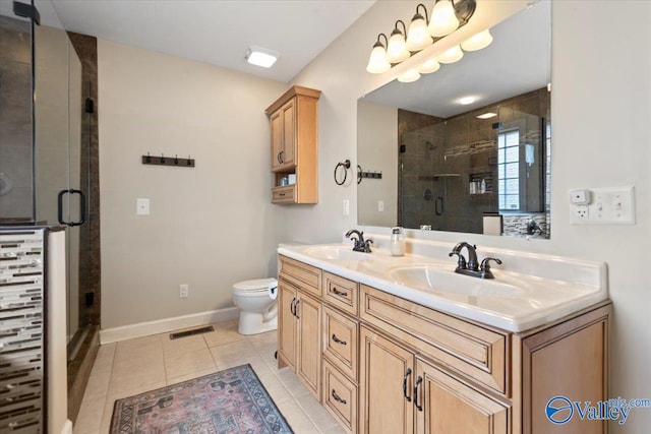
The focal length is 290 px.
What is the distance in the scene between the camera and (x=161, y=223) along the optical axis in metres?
2.61

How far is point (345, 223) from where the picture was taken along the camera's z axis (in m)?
2.29

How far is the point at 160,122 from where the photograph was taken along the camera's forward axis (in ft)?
8.47

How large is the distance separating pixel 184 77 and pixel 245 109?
23.2 inches

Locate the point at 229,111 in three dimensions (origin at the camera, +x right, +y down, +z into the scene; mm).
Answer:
(-945, -1040, 2881)

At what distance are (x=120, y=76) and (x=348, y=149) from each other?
200 centimetres

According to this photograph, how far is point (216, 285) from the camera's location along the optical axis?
112 inches

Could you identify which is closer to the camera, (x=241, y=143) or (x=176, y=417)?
(x=176, y=417)

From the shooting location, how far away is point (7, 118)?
1704 mm

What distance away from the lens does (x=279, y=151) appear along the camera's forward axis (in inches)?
112

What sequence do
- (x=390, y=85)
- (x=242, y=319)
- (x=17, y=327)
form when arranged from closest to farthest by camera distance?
(x=17, y=327), (x=390, y=85), (x=242, y=319)

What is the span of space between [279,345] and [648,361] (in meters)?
1.73

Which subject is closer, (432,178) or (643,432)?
(643,432)

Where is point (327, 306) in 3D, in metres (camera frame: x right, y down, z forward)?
(0.01, 0.44, 1.44)

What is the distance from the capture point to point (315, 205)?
2.69m

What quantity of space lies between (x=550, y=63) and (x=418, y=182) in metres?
0.78

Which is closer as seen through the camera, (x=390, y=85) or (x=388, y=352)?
(x=388, y=352)

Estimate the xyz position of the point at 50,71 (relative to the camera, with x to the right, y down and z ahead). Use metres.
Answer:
(-1.71, -0.90, 1.82)

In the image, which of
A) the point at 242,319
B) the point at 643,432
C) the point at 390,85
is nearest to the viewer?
the point at 643,432

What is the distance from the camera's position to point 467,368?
2.63 ft

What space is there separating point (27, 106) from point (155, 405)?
184 cm

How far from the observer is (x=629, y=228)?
3.10 feet

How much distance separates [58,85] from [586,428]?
10.1ft
